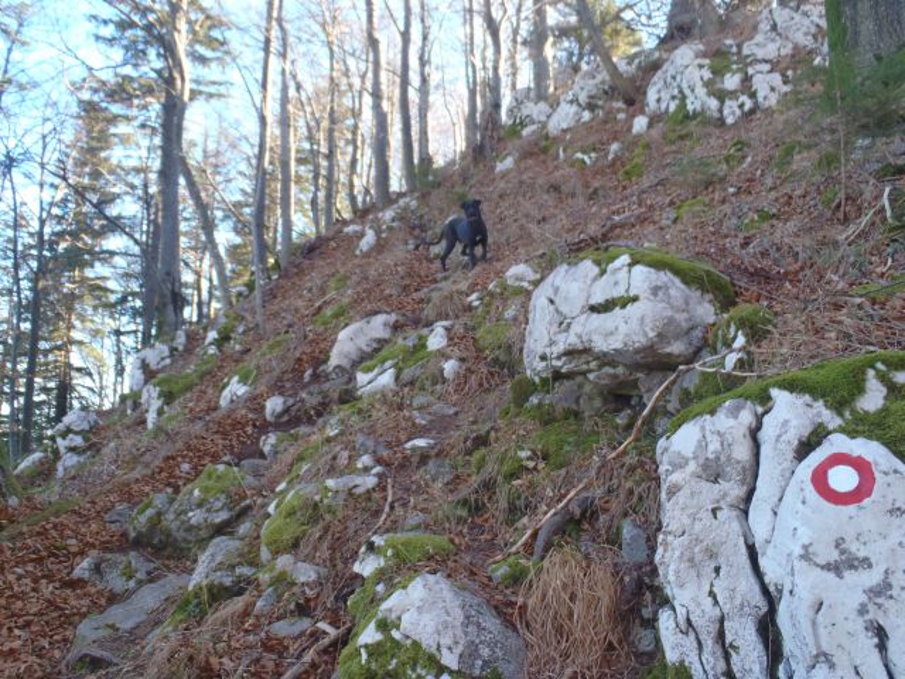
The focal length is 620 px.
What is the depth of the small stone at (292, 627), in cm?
394.1
